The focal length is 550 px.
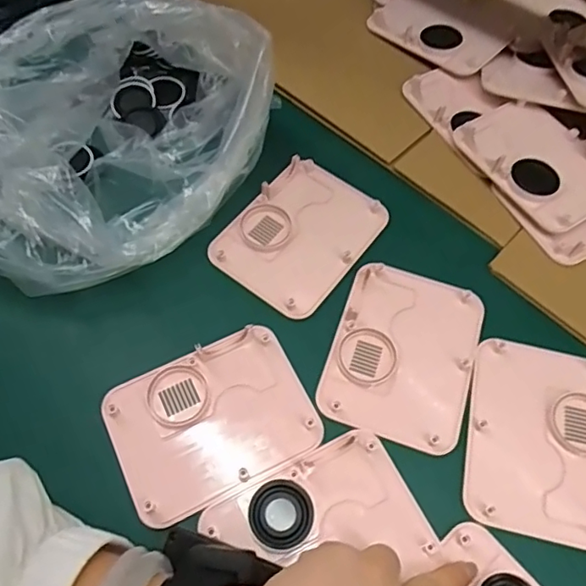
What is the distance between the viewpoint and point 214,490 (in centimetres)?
34.4

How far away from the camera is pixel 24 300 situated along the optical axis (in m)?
0.417

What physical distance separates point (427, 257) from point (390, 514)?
0.190 meters

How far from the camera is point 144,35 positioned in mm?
430

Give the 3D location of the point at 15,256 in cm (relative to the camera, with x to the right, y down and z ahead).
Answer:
(-19.0, -2.5, 37.9)

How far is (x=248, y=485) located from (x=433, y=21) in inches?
18.21

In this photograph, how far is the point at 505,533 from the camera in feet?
1.105

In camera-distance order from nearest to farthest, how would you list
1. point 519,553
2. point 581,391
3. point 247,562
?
point 247,562 → point 519,553 → point 581,391

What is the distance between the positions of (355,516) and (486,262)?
0.707 feet

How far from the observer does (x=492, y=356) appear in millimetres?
390

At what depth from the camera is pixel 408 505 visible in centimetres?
33.9

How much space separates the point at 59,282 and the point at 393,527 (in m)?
0.275

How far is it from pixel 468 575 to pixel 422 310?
6.90 inches

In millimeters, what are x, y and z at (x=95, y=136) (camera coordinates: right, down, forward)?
(-168, -133, 470)

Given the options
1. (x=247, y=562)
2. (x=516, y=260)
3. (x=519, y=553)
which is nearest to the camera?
(x=247, y=562)

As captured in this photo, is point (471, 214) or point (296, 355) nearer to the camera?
point (296, 355)

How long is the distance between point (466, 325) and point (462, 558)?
0.155 metres

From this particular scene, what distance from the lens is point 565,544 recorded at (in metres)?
0.336

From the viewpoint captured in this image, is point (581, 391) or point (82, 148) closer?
point (581, 391)

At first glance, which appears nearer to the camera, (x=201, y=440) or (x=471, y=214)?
(x=201, y=440)

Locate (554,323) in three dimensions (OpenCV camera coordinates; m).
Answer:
(0.193, 0.023, 0.408)

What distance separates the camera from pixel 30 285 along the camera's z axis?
39.5 centimetres

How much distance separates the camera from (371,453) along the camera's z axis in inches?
13.98
